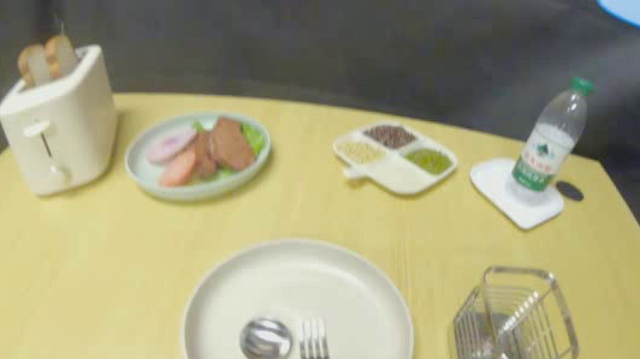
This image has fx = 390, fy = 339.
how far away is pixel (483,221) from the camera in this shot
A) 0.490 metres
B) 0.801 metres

A

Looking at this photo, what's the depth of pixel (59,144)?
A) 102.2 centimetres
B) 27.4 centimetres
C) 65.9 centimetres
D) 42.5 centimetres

D

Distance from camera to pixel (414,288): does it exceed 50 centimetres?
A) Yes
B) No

B

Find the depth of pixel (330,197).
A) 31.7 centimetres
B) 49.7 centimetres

B

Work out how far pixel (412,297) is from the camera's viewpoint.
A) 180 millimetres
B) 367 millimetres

B

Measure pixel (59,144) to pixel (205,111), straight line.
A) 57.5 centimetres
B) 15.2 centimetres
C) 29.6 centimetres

C

